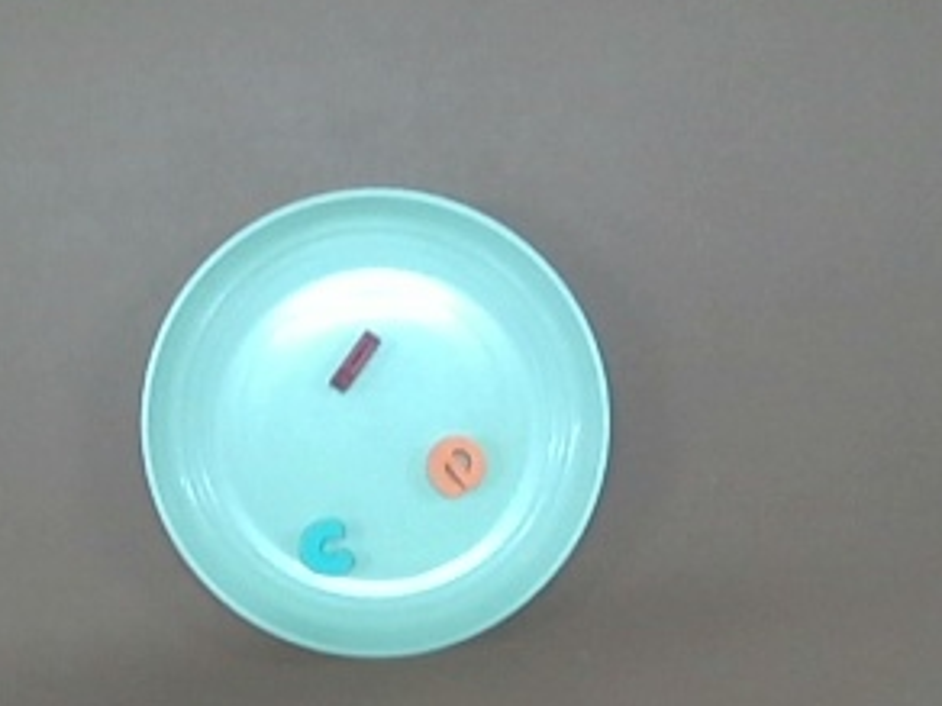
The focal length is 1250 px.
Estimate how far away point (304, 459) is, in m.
0.545
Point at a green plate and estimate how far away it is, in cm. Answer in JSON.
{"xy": [372, 423], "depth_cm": 54.5}
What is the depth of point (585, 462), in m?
0.536
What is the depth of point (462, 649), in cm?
56.7
